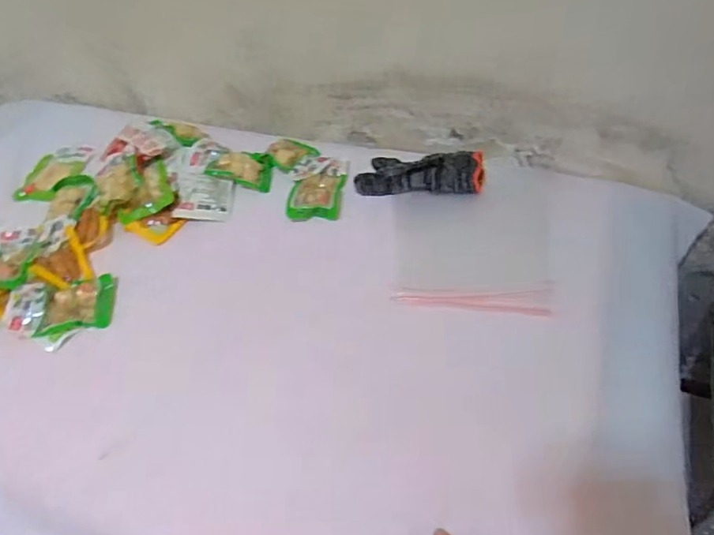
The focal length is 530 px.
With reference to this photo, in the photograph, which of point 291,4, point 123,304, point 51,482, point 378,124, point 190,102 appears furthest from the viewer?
point 190,102

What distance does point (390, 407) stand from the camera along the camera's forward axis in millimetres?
520

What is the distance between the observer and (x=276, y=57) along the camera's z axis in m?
0.773

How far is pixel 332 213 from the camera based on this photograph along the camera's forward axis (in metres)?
0.698

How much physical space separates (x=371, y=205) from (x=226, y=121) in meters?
0.356

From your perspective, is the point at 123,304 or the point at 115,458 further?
the point at 123,304

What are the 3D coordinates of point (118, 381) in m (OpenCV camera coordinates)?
(-0.265, 0.127, 0.585)

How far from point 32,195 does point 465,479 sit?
0.742 metres

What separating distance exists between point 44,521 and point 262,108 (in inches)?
24.52

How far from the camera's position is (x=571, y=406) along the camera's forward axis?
508 millimetres

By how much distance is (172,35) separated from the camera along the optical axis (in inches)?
36.03

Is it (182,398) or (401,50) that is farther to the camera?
(401,50)

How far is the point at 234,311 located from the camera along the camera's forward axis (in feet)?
2.046

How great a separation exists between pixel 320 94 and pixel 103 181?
342 millimetres

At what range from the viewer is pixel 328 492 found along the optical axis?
1.623 feet

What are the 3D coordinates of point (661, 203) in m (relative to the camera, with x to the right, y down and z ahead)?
(0.405, -0.085, 0.703)

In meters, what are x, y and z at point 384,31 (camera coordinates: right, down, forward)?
(0.035, -0.309, 0.691)

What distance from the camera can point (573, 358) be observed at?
21.46 inches

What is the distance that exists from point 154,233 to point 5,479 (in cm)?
32.6

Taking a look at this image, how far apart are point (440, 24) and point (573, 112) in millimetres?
204

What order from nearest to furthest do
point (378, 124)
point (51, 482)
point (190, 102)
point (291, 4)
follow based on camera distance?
point (51, 482), point (291, 4), point (378, 124), point (190, 102)

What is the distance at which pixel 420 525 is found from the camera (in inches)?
18.04

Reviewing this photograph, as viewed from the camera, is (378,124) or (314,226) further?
(378,124)
